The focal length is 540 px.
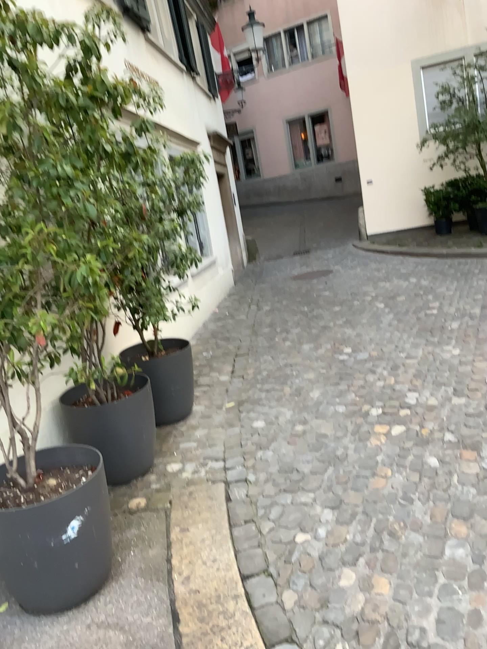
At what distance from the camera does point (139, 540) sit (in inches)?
104

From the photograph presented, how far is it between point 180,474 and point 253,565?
0.97 meters

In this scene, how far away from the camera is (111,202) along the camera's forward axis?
7.62ft

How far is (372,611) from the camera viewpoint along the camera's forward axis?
2016 mm

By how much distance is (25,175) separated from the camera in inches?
88.5

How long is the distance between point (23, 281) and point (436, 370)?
9.84 ft

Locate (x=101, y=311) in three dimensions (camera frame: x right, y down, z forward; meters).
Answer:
(-0.66, -0.05, 2.51)

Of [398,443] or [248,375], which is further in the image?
[248,375]

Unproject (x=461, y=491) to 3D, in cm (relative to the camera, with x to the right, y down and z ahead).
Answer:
(104, 81, 260)

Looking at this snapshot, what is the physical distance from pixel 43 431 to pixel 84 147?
5.93ft

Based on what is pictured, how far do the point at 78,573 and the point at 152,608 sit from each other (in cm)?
33

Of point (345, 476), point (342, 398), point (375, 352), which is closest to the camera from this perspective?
point (345, 476)

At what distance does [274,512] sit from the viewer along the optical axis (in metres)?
2.69

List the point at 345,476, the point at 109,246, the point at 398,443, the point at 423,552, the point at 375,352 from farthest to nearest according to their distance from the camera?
the point at 375,352 > the point at 398,443 > the point at 345,476 > the point at 109,246 > the point at 423,552

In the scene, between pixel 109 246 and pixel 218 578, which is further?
pixel 109 246

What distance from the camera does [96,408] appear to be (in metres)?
3.07

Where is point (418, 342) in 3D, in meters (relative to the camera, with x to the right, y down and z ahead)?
(1.51, 0.17, 4.70)

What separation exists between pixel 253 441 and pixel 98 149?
2.00 m

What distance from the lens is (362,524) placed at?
8.16 ft

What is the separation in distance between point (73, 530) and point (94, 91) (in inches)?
70.4

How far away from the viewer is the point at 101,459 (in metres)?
2.47

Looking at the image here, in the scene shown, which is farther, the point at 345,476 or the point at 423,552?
the point at 345,476

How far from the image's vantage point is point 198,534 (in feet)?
8.55
